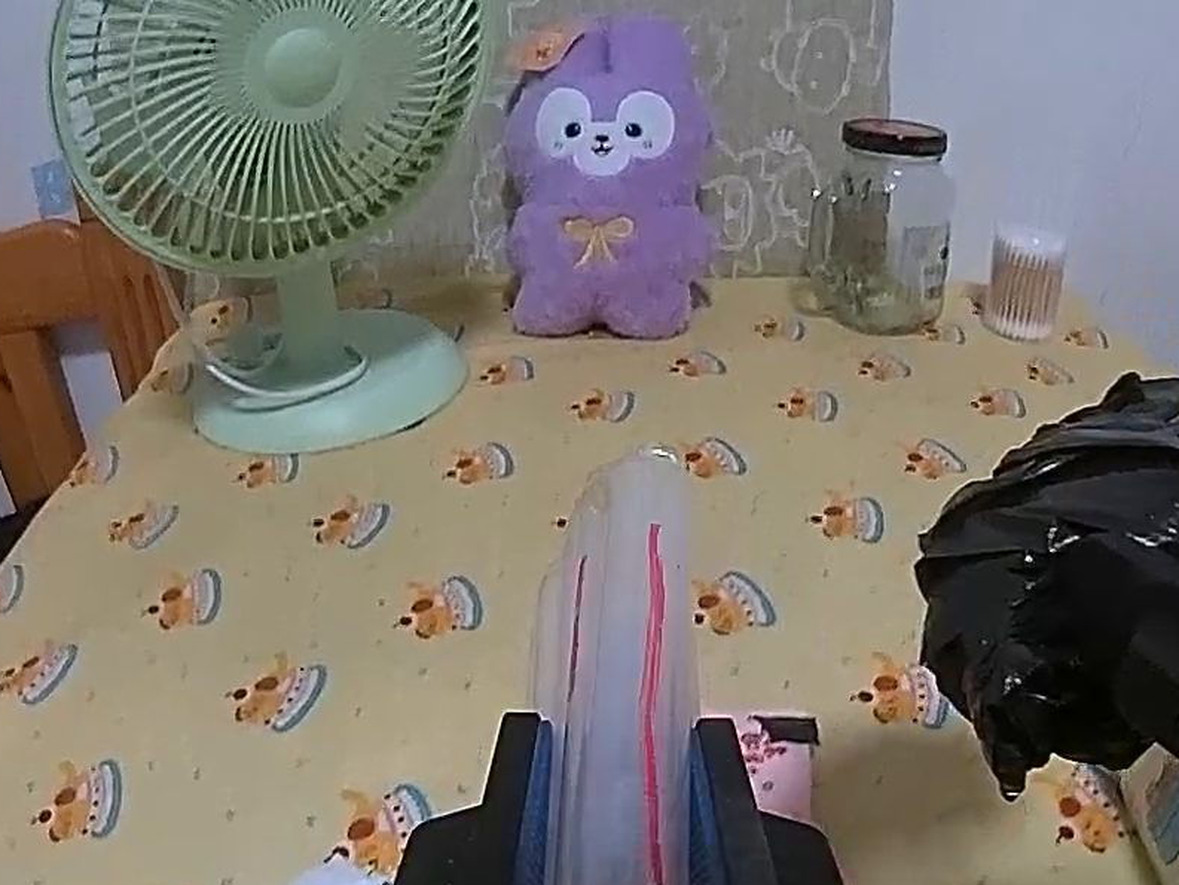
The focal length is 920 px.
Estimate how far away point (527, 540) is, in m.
0.411
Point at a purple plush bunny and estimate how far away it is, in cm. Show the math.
Position in the image: (608, 139)
Edge pixels: (513, 177), (699, 177)
Size in the image = 699 − 513 = 186 px
True size ≈ 12.4 cm
Depth = focal length × true size ÷ size in the image = 920 × 12.4 ÷ 186 = 61.3 cm
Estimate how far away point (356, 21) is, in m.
0.359
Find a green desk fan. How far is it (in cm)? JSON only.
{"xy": [269, 37], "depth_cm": 33.7}
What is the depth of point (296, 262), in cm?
42.9
